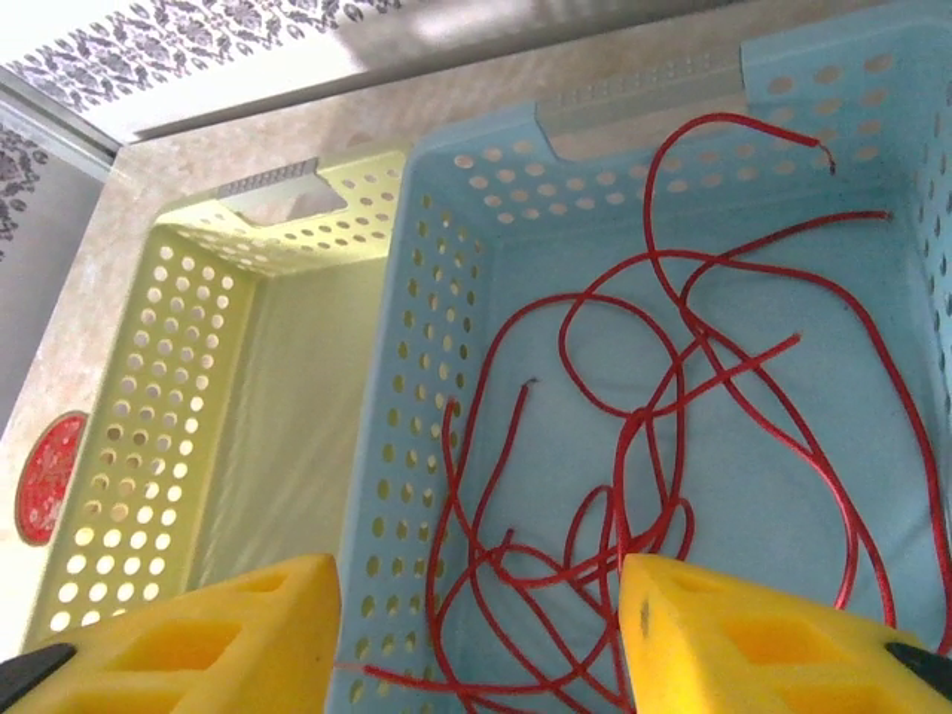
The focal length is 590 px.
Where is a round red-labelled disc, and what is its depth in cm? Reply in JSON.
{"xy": [48, 469], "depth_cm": 42.4}
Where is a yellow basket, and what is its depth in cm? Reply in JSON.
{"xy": [213, 475], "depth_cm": 38.8}
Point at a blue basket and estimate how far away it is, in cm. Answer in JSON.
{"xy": [507, 223], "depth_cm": 31.0}
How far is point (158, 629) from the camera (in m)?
0.068
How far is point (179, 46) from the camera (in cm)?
48.9
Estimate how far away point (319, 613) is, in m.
0.081
